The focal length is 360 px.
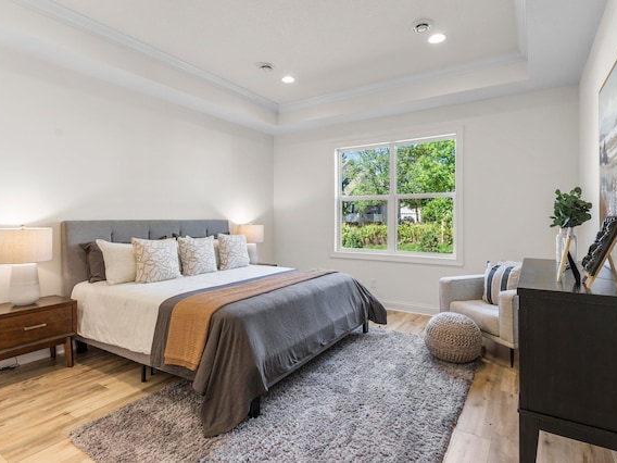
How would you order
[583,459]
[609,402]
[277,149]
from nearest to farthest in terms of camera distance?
[609,402], [583,459], [277,149]

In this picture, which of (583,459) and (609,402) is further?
(583,459)

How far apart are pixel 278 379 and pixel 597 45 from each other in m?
3.17

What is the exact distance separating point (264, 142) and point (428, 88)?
8.30 ft

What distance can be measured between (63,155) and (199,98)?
4.83 feet

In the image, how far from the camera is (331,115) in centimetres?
463

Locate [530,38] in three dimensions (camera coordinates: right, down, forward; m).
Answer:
(1.63, -1.42, 2.62)

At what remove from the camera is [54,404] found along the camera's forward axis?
238cm

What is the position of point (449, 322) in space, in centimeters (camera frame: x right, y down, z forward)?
(113, 73, 288)

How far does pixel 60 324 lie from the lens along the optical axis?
9.38 ft

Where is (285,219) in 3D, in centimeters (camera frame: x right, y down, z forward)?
(-35, -19, 558)

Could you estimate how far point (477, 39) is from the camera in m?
3.16

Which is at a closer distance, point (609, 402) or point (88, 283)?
point (609, 402)

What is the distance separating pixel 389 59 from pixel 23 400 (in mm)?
4060

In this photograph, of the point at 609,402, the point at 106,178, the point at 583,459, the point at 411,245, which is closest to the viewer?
the point at 609,402

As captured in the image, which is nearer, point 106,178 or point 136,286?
point 136,286

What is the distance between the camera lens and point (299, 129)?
5.29m

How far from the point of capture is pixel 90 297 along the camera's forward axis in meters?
3.01

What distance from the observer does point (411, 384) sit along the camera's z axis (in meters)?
2.56

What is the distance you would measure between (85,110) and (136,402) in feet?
8.69

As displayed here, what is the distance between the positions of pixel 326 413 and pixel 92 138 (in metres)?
3.20

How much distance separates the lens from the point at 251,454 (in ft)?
6.00

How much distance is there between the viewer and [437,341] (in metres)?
2.90
